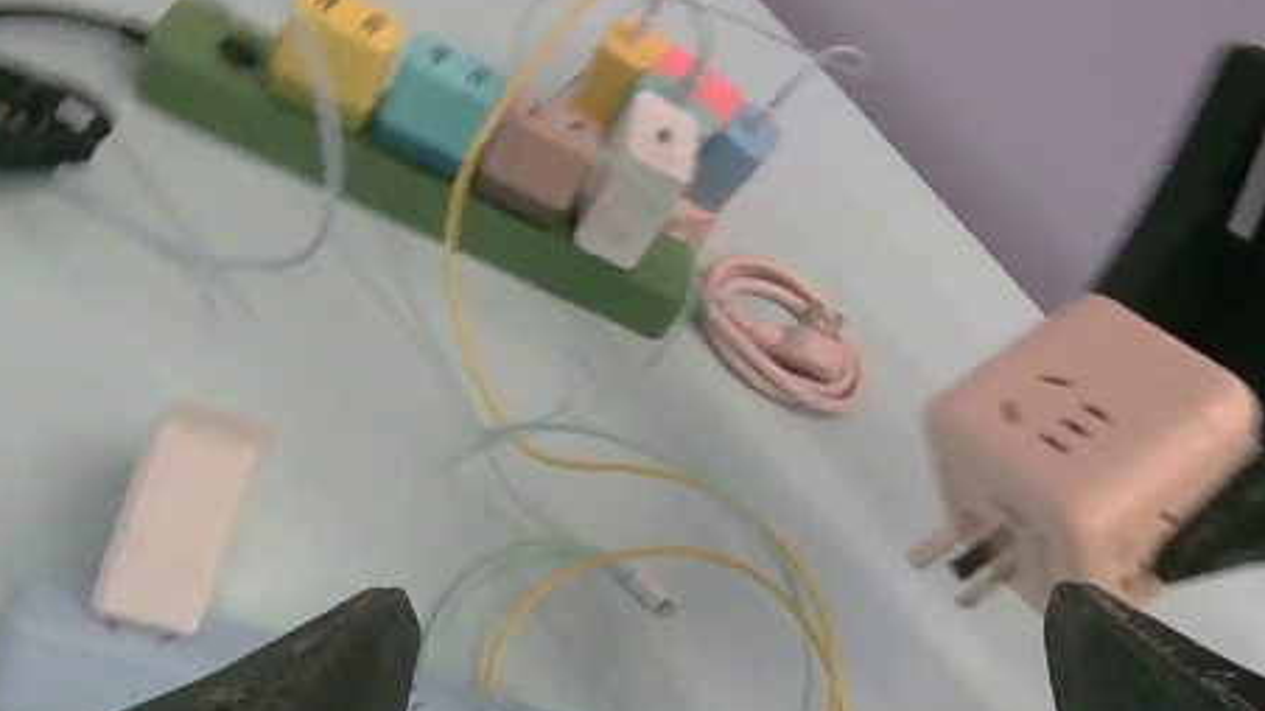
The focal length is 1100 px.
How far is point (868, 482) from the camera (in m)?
0.552
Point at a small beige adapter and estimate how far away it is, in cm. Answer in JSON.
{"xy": [177, 522], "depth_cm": 30.1}
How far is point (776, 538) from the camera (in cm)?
49.3
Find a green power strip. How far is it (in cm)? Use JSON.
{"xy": [396, 172], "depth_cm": 46.9}
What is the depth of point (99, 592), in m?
0.296
